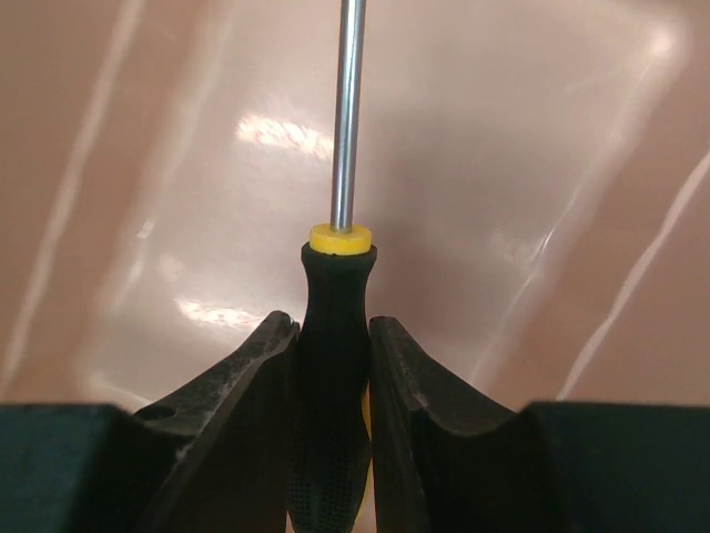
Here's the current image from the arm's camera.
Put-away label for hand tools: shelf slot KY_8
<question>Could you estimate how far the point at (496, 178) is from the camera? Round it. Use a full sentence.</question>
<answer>The point at (496, 178) is at a depth of 7 inches.</answer>
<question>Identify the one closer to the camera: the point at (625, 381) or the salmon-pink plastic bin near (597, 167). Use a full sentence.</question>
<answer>Between the point at (625, 381) and the salmon-pink plastic bin near (597, 167), the one that comes first in depth is the point at (625, 381).</answer>
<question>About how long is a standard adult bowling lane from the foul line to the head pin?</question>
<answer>It is about 60 feet, or 18.3 metres, long.</answer>
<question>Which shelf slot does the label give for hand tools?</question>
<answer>Slot KY_8</answer>
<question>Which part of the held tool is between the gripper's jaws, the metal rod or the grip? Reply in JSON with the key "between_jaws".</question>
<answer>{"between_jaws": "grip"}</answer>
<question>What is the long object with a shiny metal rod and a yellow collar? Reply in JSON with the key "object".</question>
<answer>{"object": "screwdriver"}</answer>
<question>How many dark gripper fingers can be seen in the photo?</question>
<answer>Two fingers</answer>
